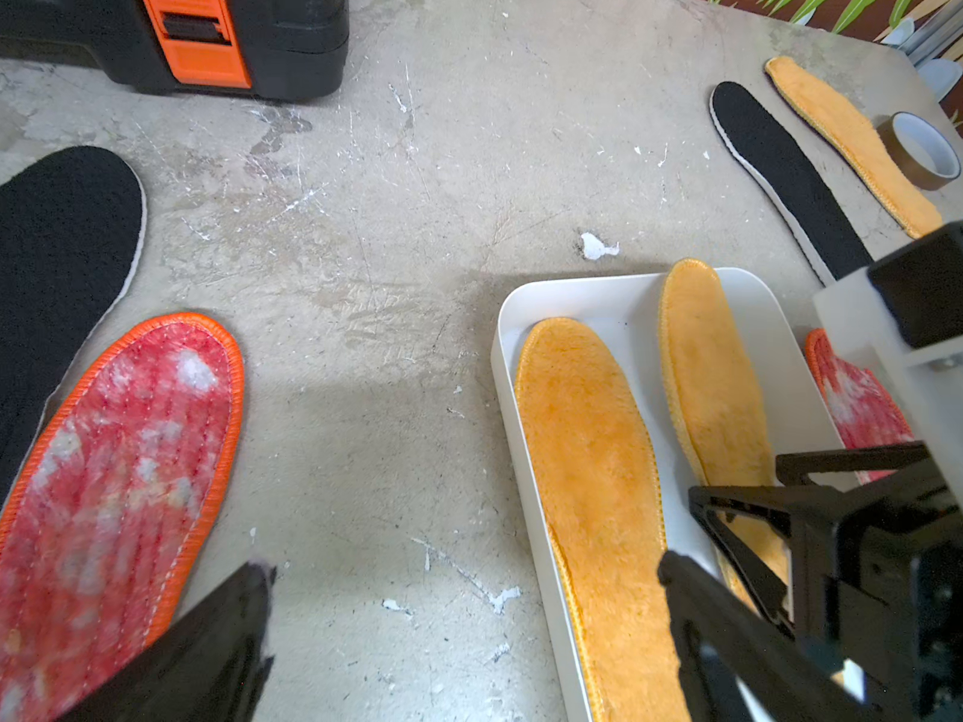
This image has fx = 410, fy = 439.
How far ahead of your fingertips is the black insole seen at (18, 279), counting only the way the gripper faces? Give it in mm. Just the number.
121
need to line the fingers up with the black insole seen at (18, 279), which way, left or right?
left
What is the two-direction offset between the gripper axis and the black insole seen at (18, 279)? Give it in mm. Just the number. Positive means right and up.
-212, 32
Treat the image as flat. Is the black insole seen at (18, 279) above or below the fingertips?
above
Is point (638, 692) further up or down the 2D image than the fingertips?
down
